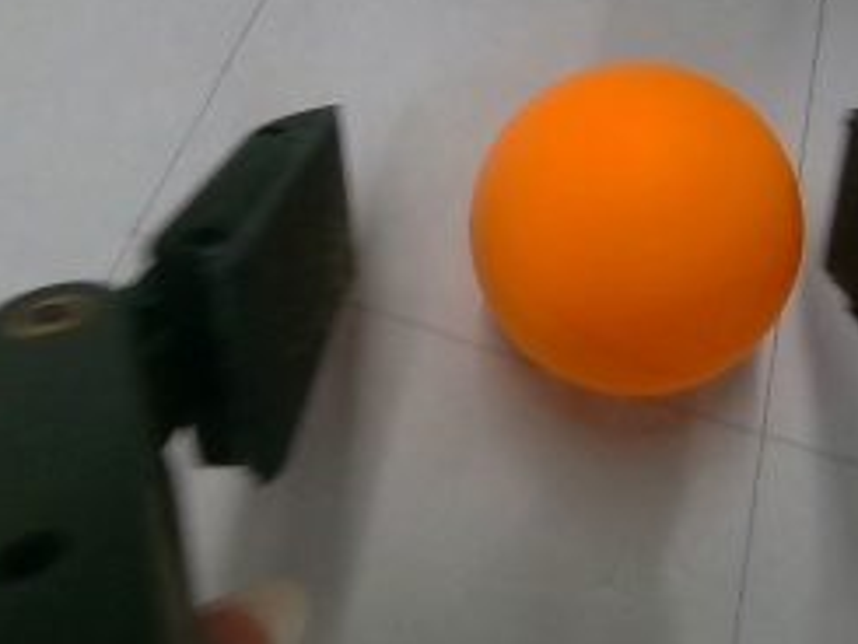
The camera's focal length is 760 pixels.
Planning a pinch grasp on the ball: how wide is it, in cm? Roughly 3.8 cm
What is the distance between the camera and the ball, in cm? Roughly 7.8 cm
